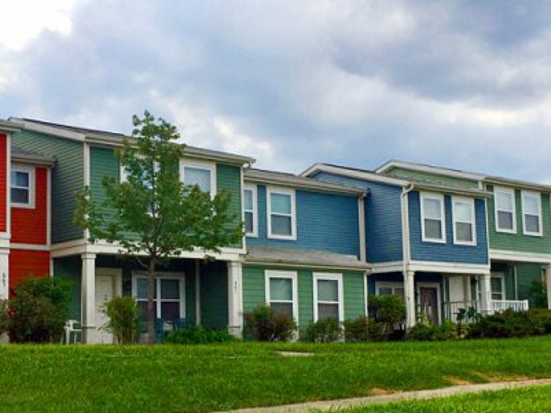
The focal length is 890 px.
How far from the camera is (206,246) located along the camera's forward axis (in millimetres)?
18304

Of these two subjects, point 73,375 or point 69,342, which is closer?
point 73,375

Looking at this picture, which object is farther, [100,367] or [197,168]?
[197,168]

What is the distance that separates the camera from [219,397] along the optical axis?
11.8 m

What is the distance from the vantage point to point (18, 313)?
18127 mm

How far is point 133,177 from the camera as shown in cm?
1791

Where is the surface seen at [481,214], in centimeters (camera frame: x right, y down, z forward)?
(735, 31, 3266)

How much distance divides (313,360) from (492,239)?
1999 cm

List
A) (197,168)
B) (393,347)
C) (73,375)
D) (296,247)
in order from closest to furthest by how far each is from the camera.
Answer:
(73,375) → (393,347) → (197,168) → (296,247)

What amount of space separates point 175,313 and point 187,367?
12.2 meters

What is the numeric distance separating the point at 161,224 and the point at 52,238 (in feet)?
21.2

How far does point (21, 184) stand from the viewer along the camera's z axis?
75.5ft

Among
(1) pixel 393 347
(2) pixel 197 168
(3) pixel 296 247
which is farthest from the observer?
(3) pixel 296 247

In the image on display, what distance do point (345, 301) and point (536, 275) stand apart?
43.9 ft

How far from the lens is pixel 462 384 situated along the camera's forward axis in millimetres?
14394

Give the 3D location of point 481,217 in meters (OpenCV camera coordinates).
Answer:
(7.34, 0.41, 32.61)

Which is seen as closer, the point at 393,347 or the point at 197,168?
the point at 393,347

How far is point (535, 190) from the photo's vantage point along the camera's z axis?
117 feet

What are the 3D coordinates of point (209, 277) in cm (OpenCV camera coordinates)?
(-192, 208, 2585)

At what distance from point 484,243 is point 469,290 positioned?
2392mm

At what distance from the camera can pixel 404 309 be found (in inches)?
1114

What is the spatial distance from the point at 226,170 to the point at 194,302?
13.1ft

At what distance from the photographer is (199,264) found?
84.7ft
